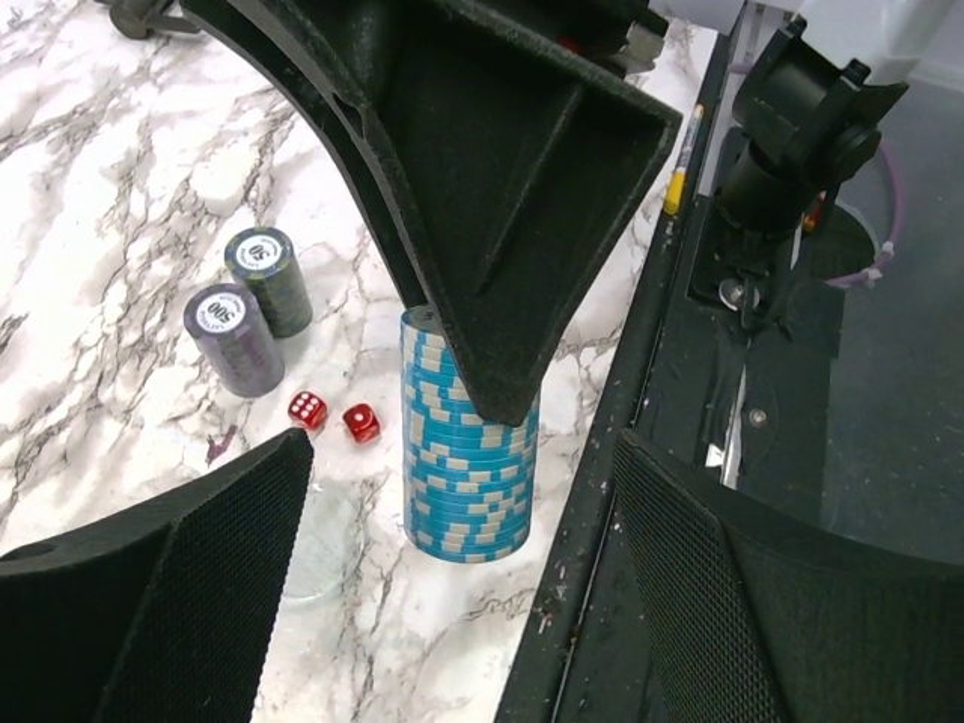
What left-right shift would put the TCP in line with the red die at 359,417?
Left 7.0cm.

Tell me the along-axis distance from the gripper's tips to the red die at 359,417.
About 12.4cm.

